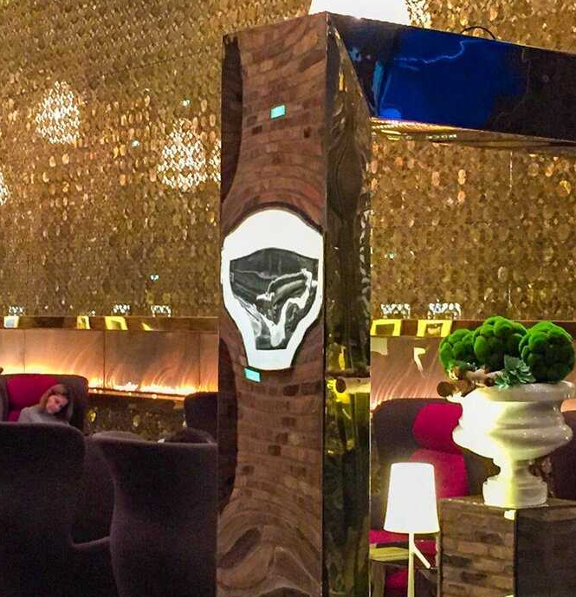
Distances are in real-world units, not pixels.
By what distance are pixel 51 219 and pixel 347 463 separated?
30.0ft

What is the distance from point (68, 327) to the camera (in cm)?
1198

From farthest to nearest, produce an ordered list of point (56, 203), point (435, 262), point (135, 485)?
point (56, 203) → point (435, 262) → point (135, 485)

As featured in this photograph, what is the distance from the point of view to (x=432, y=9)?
8.63m

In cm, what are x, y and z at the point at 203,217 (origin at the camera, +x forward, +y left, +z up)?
(1064, 60, 59)

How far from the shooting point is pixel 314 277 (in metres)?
3.68

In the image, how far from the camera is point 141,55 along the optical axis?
1148cm

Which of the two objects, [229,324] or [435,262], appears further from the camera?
[435,262]

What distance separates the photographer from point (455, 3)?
849 cm

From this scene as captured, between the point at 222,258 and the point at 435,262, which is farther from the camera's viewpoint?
the point at 435,262

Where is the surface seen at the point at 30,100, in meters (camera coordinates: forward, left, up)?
(12.89, 2.24, 1.72)

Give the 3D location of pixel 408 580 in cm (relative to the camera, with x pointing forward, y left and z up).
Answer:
(406, -33, -78)

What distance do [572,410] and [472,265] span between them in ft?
5.11

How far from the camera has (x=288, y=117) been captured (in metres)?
3.79

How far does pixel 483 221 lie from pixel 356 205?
15.2 feet

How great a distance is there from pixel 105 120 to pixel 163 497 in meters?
7.30

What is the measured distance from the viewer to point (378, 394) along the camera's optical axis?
233 inches

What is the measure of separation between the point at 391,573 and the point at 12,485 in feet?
7.38

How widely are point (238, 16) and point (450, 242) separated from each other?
286cm

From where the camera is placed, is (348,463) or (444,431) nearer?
(348,463)

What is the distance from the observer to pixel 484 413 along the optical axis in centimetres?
424

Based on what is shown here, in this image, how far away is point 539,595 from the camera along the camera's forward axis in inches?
161

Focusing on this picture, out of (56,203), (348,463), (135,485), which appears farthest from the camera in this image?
(56,203)
